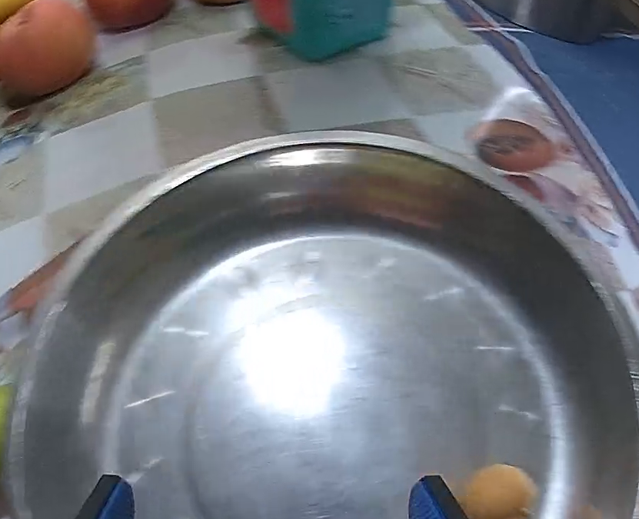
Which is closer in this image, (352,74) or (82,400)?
(82,400)

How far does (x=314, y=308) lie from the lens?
18.8 cm

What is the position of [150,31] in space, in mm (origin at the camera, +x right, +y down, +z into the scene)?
(-116, -175, 305)

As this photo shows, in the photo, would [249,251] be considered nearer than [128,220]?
No

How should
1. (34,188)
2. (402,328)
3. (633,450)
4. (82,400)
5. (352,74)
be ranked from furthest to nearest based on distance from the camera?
(352,74) → (34,188) → (402,328) → (82,400) → (633,450)

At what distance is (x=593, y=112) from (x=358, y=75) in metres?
0.151

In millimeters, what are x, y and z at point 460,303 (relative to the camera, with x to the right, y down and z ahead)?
(58, 16, 188)

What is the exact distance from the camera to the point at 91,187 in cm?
22.4

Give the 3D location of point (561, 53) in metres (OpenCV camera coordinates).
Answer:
(0.178, -0.160, 0.293)

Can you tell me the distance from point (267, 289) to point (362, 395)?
0.189 ft

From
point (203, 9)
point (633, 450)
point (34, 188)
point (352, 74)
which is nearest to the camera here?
point (633, 450)

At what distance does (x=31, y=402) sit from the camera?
5.50 inches

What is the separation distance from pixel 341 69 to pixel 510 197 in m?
0.140

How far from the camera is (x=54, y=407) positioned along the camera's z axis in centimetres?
14.6

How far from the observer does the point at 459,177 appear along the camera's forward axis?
18.5 centimetres

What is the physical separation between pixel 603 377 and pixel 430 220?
9.4cm

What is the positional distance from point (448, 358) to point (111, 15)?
315mm

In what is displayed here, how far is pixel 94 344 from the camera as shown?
0.166 m

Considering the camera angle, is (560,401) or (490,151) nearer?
(560,401)

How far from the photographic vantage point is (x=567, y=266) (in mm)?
167

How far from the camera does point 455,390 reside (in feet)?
0.561

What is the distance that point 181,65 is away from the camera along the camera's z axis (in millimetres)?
274

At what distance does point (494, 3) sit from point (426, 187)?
0.770ft
